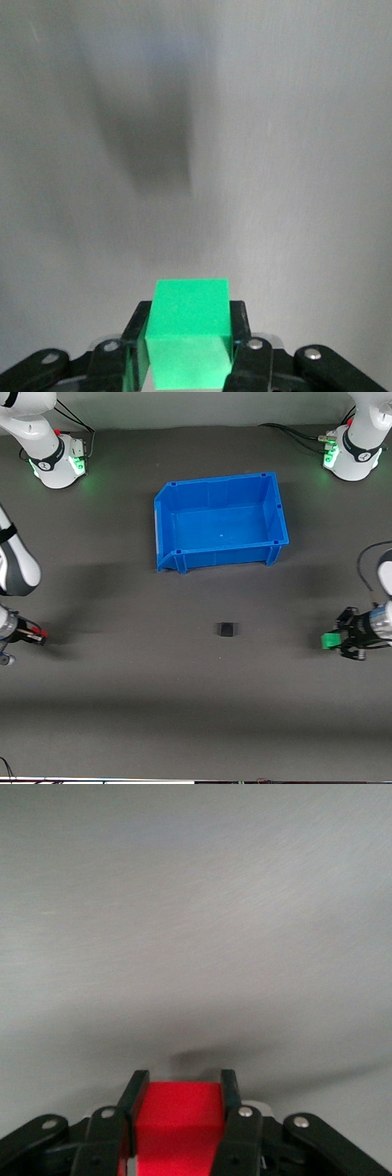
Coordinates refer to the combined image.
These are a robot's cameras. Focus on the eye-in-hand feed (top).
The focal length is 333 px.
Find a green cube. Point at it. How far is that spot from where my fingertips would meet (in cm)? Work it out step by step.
Where the fingertips would meet: pixel (192, 334), depth ≈ 16.4 cm
Green cube: pixel (191, 333), depth ≈ 12.8 cm
Forward = object depth − fingertip depth = 12.8 − 16.4 = -3.6 cm
Right of the fingertips ≈ 0.2 cm
Down from the fingertips ≈ -1.4 cm
Straight-line distance = √(forward² + right² + down²) = √((-3.6)² + 0.2² + (-1.4)²) = 3.9 cm
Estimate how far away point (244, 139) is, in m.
0.208
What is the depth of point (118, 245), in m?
0.243
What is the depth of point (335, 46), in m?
0.183
